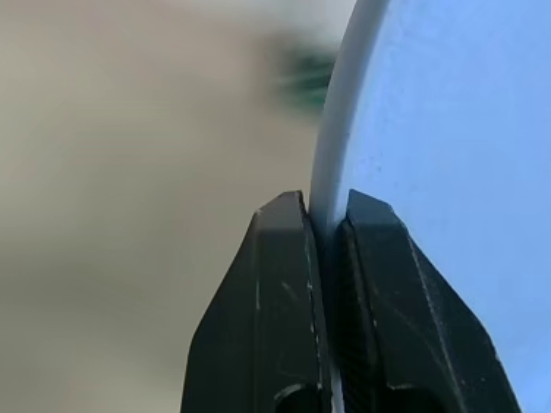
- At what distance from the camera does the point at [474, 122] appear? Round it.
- 5 inches
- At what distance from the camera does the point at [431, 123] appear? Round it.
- 5 inches
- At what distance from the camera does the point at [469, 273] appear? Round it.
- 5 inches
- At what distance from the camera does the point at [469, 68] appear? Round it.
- 5 inches
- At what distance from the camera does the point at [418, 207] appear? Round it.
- 5 inches
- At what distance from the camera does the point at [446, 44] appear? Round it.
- 4 inches
